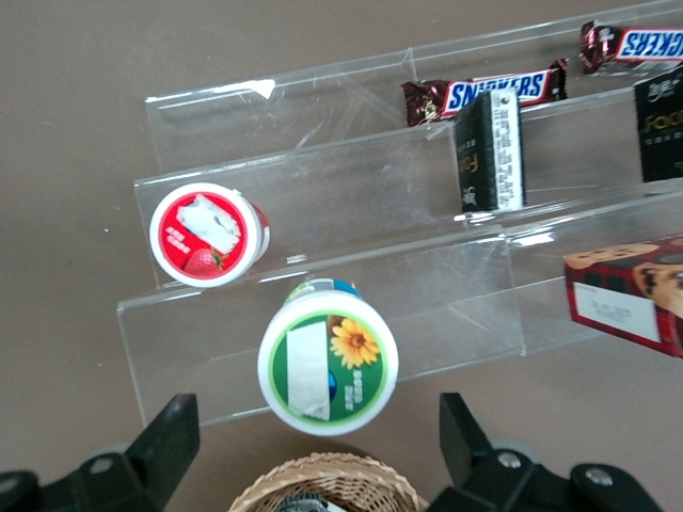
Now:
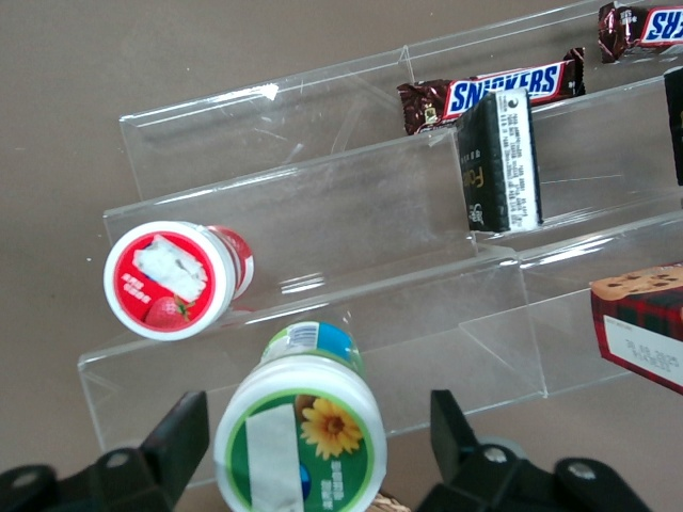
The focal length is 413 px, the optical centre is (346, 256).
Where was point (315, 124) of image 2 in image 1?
[324, 114]
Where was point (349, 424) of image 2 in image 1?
[369, 340]
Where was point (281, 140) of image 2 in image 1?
[294, 127]
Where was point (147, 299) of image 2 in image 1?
[187, 250]
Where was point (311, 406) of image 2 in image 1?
[339, 325]
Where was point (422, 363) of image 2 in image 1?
[419, 320]
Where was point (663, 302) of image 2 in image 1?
[620, 264]
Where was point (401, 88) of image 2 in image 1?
[405, 85]
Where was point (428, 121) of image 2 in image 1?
[428, 116]
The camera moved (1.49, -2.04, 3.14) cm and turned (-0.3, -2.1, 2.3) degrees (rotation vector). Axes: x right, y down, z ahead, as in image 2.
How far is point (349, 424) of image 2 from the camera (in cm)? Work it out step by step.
Same point in image 1: (369, 340)
Lens distortion: small
With the camera's turn undone = (369, 340) rotated by (0.3, 2.1, -2.3) degrees = (388, 337)
Parallax in y = 337 - 424 = -87 px
Pixels from centre = 337 - 256 = 81 px
Depth = (focal length * move down - pixels from centre * move ahead) / parallax = (413 * (-2.04) - 81 * 3.14) / (-87) = (-842.52 - 254.34) / (-87) = -1096.86 / (-87) = 12.6 cm
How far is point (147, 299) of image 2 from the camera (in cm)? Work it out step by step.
Same point in image 1: (187, 250)
Lens distortion: small
With the camera's turn undone = (187, 250) rotated by (0.3, 2.1, -2.3) degrees = (204, 254)
Parallax in x = 204 - 147 = 57 px
Pixels from centre = 204 - 346 = -142 px
Depth = (focal length * move right - pixels from centre * move ahead) / parallax = (413 * 1.49 - (-142) * 3.14) / 57 = (615.37 - (-445.88)) / 57 = 1061.25 / 57 = 18.6 cm
